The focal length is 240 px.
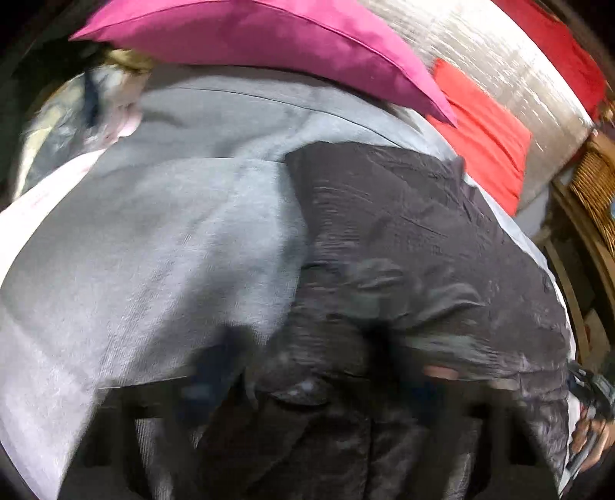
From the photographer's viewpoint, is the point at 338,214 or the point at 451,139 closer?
the point at 338,214

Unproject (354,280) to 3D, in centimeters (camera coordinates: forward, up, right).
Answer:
(13.4, -1.2, 2.8)

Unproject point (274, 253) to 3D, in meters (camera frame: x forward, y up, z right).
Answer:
(0.169, 0.005, -0.023)

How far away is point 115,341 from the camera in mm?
100

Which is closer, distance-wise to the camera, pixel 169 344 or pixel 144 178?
pixel 169 344

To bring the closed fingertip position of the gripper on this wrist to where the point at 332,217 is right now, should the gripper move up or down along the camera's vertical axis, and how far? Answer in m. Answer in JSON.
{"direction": "up", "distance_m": 0.065}

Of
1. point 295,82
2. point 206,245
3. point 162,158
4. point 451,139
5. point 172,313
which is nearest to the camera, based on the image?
point 172,313

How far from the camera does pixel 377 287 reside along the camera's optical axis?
13.4 cm

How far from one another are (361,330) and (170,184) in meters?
0.195

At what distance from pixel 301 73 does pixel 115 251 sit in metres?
0.330

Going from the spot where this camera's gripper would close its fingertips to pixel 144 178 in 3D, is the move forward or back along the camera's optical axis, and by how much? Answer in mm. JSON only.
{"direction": "forward", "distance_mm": 46}

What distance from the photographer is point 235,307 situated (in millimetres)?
139

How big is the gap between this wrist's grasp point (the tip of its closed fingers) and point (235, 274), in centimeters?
5.7

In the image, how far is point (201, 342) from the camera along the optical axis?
12.1 cm

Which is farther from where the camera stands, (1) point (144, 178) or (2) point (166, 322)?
(1) point (144, 178)

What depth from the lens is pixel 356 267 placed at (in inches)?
5.41

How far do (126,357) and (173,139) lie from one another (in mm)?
240

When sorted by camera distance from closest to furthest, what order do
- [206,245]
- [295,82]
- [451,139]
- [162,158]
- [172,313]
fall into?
[172,313], [206,245], [162,158], [295,82], [451,139]

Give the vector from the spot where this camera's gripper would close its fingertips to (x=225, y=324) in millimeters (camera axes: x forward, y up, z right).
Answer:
(1, -4, -49)

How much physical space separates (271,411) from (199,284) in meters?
0.090

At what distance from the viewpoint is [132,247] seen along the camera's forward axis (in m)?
0.136

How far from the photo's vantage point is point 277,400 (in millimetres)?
95

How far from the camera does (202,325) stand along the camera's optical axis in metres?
0.127

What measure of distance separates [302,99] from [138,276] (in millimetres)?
298

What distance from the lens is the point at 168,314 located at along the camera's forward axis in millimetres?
122

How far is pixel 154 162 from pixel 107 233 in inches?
3.93

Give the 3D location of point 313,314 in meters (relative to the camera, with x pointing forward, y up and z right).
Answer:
(0.123, -0.029, 0.004)
